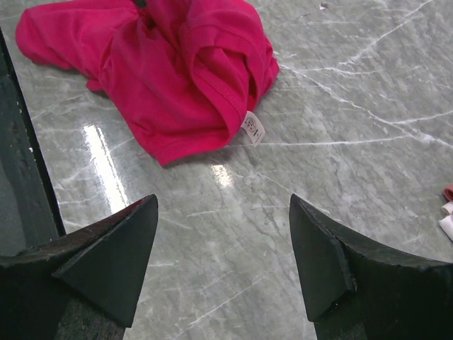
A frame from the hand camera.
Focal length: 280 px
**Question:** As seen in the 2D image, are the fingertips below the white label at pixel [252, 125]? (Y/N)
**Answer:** Y

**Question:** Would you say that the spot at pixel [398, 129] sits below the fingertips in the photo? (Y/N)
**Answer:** N

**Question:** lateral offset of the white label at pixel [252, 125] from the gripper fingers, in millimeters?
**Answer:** right: 26

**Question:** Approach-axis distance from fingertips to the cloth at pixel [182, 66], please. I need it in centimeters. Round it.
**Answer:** 17

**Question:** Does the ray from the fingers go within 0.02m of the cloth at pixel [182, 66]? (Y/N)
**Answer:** N

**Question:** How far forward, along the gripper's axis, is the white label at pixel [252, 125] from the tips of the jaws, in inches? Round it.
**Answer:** 6

